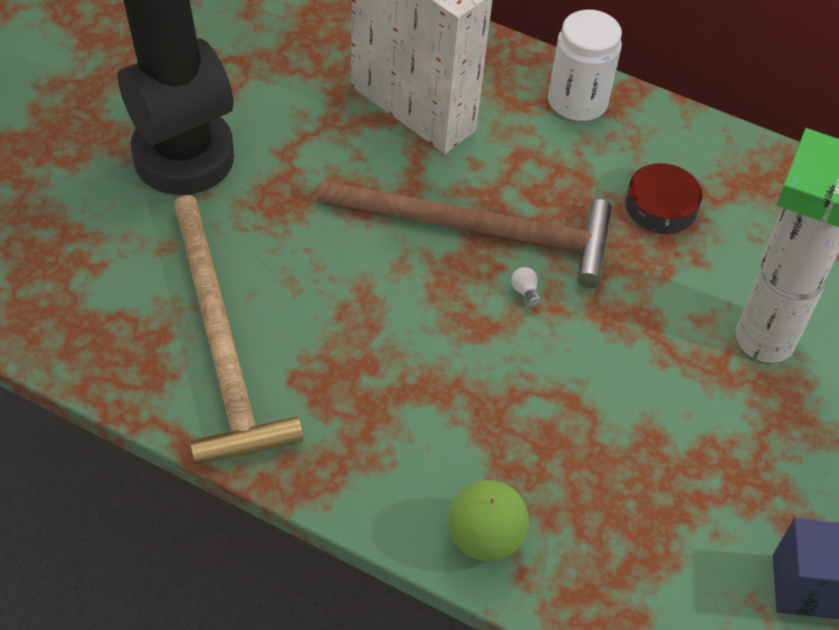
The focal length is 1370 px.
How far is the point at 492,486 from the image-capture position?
4.238 feet

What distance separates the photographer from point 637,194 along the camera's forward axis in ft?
5.13

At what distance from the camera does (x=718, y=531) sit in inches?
53.21

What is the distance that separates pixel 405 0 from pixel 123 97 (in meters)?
0.33

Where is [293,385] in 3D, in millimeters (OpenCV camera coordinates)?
(-131, 73, 1428)

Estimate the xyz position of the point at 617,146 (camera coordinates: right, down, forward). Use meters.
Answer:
(0.240, -0.204, 1.655)

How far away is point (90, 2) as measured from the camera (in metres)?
1.76

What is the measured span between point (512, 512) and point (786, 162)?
0.64 meters

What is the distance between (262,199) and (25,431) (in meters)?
0.99

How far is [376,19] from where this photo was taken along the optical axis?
1570mm

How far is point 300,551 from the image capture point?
88.73 inches

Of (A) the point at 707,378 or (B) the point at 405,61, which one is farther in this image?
(B) the point at 405,61

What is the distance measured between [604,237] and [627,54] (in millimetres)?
467

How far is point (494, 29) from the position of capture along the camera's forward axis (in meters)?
1.77

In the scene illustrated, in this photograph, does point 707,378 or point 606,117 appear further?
point 606,117

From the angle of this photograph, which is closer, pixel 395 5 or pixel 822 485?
pixel 822 485

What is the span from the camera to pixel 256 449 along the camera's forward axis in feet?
4.47
